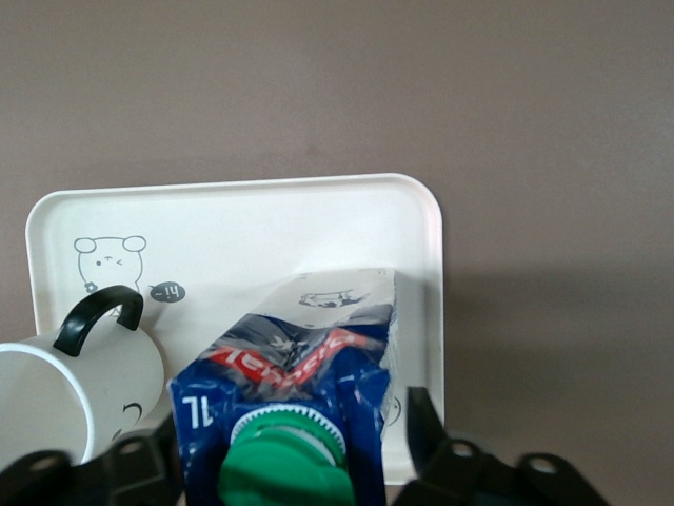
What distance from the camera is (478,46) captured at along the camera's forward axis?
0.880ft

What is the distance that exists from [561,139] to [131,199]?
30.9cm

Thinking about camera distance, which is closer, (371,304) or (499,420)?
(371,304)

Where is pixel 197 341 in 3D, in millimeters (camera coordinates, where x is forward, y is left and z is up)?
(309, 108, -66)

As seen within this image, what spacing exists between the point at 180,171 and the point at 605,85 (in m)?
0.30

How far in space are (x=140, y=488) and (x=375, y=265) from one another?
212mm

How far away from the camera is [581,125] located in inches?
10.44

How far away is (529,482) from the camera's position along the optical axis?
96 millimetres

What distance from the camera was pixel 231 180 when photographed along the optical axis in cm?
29.6

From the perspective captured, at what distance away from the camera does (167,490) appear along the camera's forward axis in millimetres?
96

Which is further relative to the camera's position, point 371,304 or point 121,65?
point 121,65

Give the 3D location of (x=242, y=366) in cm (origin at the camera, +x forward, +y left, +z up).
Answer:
(11.8, 2.8, -3.2)

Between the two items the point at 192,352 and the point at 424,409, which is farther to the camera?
the point at 192,352

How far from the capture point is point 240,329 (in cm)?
15.4

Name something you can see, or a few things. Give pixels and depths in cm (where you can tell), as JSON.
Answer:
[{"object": "cup", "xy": [75, 391]}, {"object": "milk", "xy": [306, 369], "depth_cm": 11.6}, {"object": "cream tray", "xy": [262, 232], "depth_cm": 29.6}]

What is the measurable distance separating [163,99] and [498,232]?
0.26m

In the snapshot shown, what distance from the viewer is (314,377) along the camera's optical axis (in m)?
0.11

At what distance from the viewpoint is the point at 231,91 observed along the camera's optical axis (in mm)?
290
